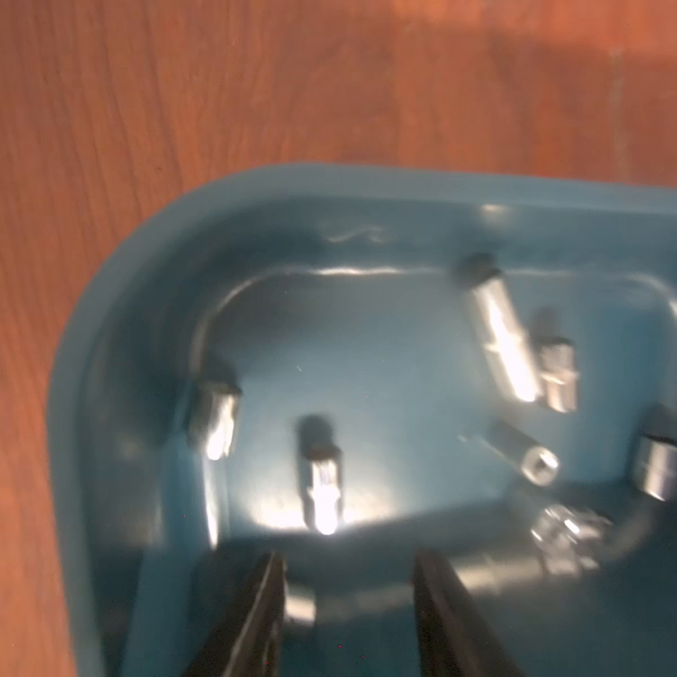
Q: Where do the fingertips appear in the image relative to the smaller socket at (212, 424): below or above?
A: Below
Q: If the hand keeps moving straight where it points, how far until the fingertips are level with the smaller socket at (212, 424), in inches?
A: 1.6
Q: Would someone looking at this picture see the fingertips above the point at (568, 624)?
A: Yes
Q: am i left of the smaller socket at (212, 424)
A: No
